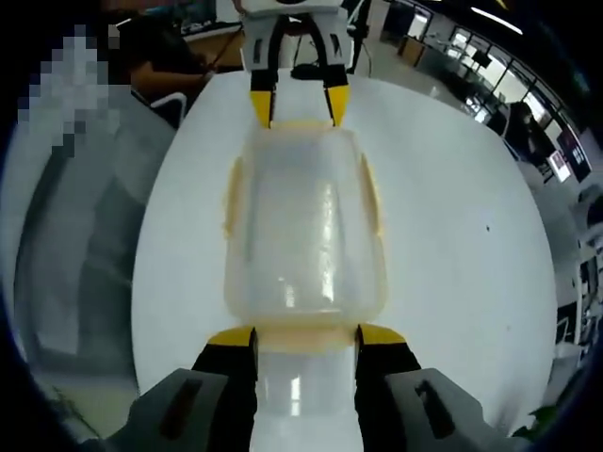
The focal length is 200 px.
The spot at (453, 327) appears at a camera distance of 19.7 centimetres.
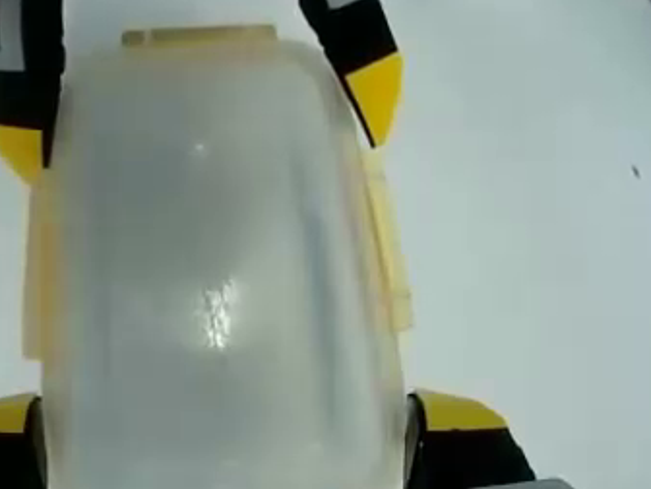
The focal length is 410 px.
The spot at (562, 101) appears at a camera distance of 30.7 centimetres.
